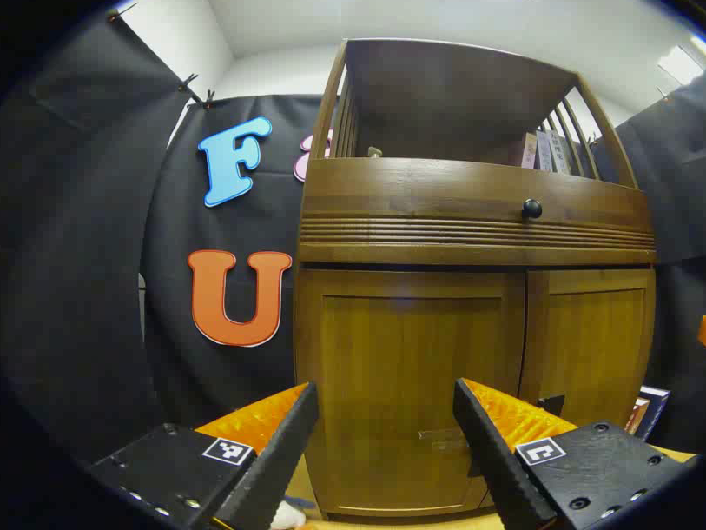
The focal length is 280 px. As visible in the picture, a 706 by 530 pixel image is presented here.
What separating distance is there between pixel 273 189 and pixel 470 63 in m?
0.615

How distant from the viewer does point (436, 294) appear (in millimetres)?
281

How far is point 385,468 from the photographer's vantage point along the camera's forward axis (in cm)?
27.5

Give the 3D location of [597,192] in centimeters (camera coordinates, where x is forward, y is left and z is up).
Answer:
(25.9, -33.0, 11.6)

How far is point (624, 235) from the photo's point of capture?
247 millimetres

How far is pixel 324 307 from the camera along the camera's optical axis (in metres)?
0.291

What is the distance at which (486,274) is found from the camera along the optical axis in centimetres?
27.6

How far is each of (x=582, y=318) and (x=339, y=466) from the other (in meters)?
0.394

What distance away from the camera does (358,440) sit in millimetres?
281

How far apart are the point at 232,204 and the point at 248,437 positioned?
2.346ft

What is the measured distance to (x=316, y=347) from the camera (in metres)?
0.288

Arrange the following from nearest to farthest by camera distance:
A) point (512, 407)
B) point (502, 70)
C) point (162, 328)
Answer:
point (512, 407) → point (502, 70) → point (162, 328)

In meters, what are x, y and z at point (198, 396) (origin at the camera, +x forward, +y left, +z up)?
(0.609, 0.450, -0.409)

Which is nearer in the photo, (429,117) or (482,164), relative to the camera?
(482,164)

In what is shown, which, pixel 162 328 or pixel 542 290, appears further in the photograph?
pixel 162 328

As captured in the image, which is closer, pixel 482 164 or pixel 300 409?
pixel 300 409

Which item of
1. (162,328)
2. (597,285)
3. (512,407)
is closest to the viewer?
(512,407)

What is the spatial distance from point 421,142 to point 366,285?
62.9 centimetres

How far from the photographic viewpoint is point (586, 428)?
5.4 centimetres

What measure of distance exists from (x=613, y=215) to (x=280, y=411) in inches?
17.53

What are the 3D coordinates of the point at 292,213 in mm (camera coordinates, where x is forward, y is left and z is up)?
(699, 161, 150)

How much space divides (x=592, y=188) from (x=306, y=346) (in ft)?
1.431

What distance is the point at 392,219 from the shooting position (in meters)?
0.289
